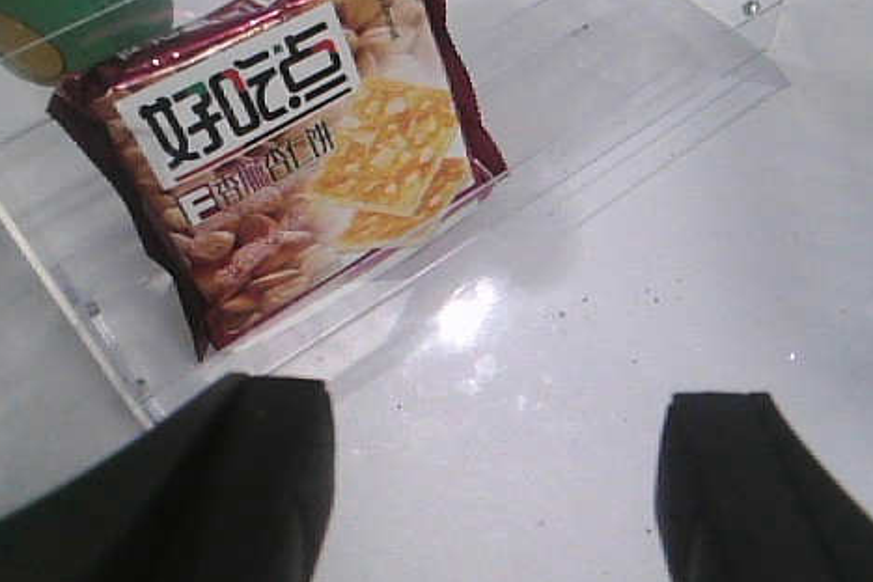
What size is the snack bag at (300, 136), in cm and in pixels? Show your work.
Physical size ~ 13.6 cm
Endpoints: (134, 218), (459, 59)
Size in the image = sqrt((459 - 134)**2 + (218 - 59)**2) = 362 px
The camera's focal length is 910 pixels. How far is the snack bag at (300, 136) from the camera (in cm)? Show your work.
Depth = focal length * physical size / size in the image = 910 * 13.6 / 362 = 34.2 cm
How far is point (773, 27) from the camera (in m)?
0.487
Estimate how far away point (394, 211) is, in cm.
37.1
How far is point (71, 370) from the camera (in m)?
0.372
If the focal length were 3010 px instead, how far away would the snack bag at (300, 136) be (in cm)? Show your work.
Depth = focal length * physical size / size in the image = 3010 * 13.6 / 362 = 113.1 cm
